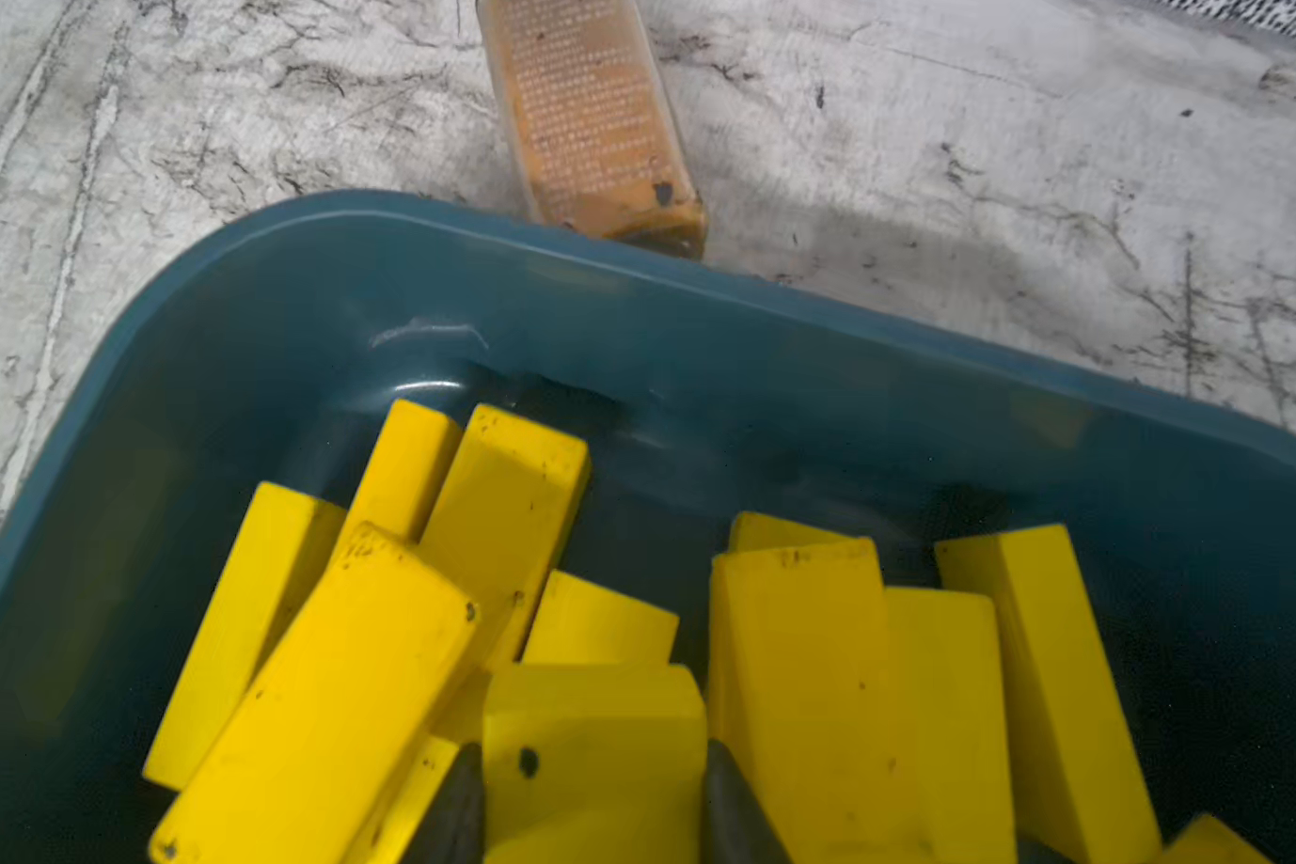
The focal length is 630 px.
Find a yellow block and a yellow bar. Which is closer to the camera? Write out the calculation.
Yellow block: pixel (1083, 811), depth ≈ 12.4 cm
Yellow bar: pixel (262, 839), depth ≈ 10.4 cm
Depths: 10.4 < 12.4
Closer: yellow bar
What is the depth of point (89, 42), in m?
0.224
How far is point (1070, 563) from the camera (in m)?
0.135
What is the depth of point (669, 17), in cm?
21.8
